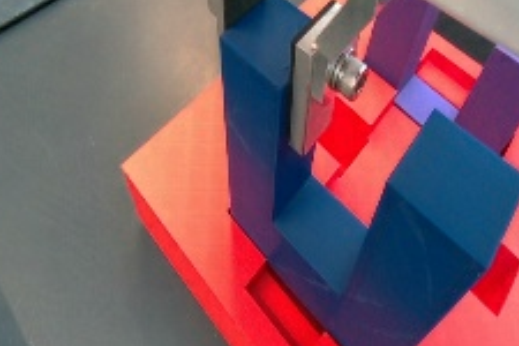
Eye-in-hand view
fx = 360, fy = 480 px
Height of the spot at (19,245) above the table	0.000 m
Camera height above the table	0.235 m
